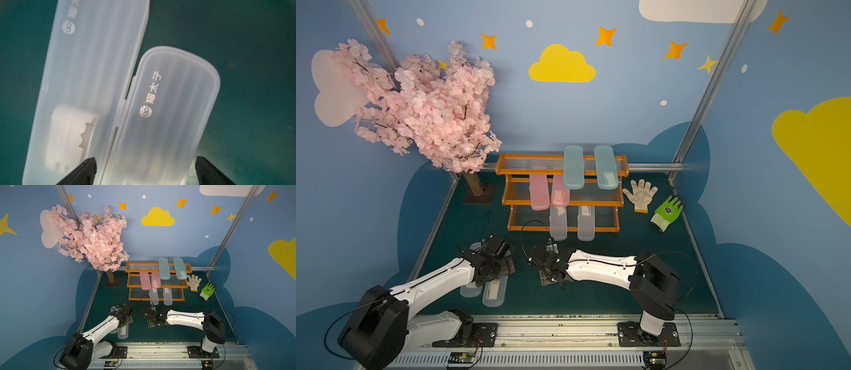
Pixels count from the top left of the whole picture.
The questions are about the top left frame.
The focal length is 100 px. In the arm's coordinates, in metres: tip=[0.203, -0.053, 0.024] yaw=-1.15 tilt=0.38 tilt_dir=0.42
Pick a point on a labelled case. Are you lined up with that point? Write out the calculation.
Labelled case: at (89, 80)
Where the gripper would land: (147, 150)
Error right in the image ≈ -0.055 m
Error up in the image ≈ 0.066 m
Image right, in the arm's axes = (cos(yaw), sin(yaw)) = (cos(-1.15), sin(-1.15)) = (0.408, -0.913)
Image up, in the arm's axes = (-sin(yaw), cos(yaw)) = (0.913, 0.408)
Move = error right × image right + error up × image up = -0.055 × (0.408, -0.913) + 0.066 × (0.913, 0.408) = (0.038, 0.077) m
New position = tip + move = (0.203, -0.053) + (0.038, 0.077) = (0.241, 0.024) m
Distance to move = √(0.038² + 0.077²) = 0.086 m
Lined up (within 0.02 m)? 0.086 ≥ 0.02, so no
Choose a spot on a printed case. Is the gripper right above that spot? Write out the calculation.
Printed case: at (168, 120)
Where the gripper would land: (147, 150)
Error right in the image ≈ 0.022 m
Error up in the image ≈ 0.029 m
Image right, in the arm's axes = (cos(yaw), sin(yaw)) = (cos(-1.15), sin(-1.15)) = (0.408, -0.913)
Image up, in the arm's axes = (-sin(yaw), cos(yaw)) = (0.913, 0.408)
Move = error right × image right + error up × image up = 0.022 × (0.408, -0.913) + 0.029 × (0.913, 0.408) = (0.035, -0.008) m
New position = tip + move = (0.203, -0.053) + (0.035, -0.008) = (0.238, -0.061) m
Distance to move = √(0.035² + (-0.008)²) = 0.036 m
Lined up (within 0.02 m)? 0.036 ≥ 0.02, so no
